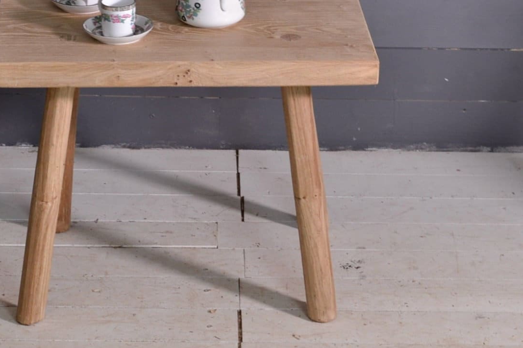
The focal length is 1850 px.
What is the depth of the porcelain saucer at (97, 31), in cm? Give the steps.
Endpoints: (83, 28), (152, 28)
Actual span ≈ 11.6 cm
Span in the image = 152 - 83 = 69 px
Depth = focal length * actual span / span in the image = 1850 * 11.6 / 69 = 311.0 cm
